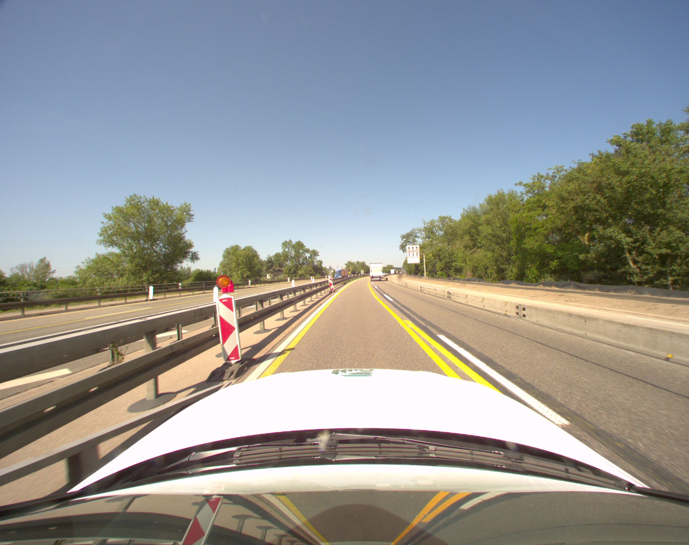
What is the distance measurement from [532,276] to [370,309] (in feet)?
65.7

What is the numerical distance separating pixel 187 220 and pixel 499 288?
37.0 metres

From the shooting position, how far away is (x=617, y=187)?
13669 mm

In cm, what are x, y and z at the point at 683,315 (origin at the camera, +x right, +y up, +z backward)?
(1000, -130, -771)

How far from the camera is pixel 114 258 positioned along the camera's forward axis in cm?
2966

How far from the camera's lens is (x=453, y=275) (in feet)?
155

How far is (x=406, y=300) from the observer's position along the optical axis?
14000 millimetres

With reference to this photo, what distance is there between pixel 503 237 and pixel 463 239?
38.2m

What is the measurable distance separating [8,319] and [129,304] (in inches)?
232

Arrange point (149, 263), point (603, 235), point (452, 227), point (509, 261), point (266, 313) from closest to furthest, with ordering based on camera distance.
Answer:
point (266, 313)
point (603, 235)
point (509, 261)
point (149, 263)
point (452, 227)

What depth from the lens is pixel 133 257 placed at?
29307 millimetres

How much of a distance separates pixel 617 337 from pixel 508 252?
2530 centimetres

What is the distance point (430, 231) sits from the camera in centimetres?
6330

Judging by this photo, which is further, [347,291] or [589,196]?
[347,291]

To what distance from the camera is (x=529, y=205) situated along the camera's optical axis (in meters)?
21.7

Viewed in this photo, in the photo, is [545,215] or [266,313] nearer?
[266,313]

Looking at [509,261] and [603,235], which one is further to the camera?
[509,261]

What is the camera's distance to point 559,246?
66.9 ft

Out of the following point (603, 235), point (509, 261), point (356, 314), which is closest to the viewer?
point (356, 314)

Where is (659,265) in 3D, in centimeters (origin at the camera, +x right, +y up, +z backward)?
(1564, 25, -1301)

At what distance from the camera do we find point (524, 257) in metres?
24.2

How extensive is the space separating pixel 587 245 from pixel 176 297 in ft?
115

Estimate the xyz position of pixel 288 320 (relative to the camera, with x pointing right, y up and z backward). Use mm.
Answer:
(-2075, -1653, -8838)
